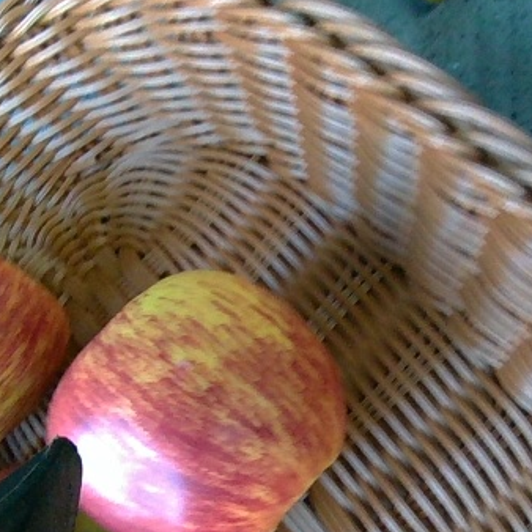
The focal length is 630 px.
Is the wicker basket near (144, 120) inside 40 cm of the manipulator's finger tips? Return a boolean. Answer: True
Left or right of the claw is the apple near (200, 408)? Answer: Left.
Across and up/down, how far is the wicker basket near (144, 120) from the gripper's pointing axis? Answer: Left 5.6 cm; up 2.0 cm.
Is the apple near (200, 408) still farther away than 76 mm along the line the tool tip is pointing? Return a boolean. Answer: False
